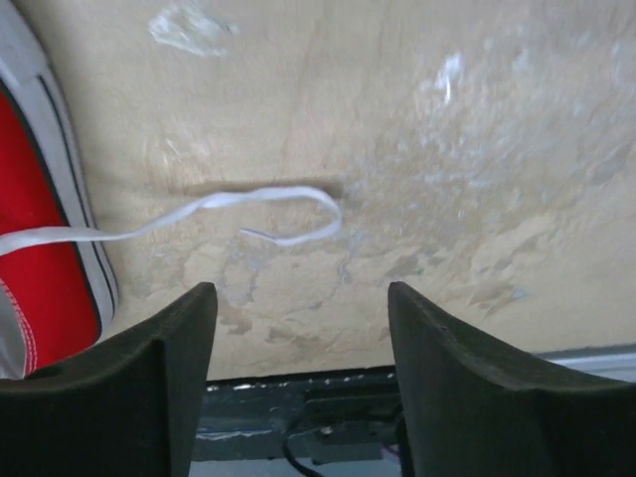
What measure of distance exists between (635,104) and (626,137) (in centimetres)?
1.6

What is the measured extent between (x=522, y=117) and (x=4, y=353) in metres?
0.292

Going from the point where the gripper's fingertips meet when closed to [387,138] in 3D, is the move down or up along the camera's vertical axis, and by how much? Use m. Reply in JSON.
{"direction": "up", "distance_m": 0.066}

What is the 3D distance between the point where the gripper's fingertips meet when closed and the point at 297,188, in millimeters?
90

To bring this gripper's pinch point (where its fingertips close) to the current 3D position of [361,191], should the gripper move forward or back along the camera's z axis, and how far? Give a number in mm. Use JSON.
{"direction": "forward", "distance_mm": 79}

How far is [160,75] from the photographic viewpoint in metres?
0.194

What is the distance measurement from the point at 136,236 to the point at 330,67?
0.147m

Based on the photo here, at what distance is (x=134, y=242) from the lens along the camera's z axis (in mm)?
255

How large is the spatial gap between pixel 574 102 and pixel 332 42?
0.369 ft

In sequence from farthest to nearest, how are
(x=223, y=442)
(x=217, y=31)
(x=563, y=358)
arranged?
1. (x=223, y=442)
2. (x=563, y=358)
3. (x=217, y=31)

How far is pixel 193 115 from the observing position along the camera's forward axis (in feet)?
0.672

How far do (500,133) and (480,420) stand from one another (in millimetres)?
168

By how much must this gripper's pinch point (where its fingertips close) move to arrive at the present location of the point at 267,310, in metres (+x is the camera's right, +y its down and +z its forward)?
(-0.028, 0.030, 0.138)

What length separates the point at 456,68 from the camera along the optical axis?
189 millimetres

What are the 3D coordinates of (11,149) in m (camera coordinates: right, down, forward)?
(-0.130, -0.038, 0.178)

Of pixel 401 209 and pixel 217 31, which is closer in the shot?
pixel 217 31

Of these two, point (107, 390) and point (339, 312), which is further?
point (339, 312)

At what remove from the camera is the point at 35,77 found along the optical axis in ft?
0.582

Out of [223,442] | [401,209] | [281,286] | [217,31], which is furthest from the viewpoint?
[223,442]

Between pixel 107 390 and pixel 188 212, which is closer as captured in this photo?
pixel 107 390

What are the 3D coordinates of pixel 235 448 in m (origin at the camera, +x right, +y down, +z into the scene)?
(-0.077, 0.194, 0.391)

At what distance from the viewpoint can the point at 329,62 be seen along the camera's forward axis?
7.43 inches

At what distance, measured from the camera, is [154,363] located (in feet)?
0.284

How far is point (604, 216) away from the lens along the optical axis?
0.234 m

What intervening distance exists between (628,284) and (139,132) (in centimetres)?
29.2

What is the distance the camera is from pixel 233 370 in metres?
0.330

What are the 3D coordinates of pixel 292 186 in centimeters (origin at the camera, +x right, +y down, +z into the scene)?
(-1.4, -2.7, 22.8)
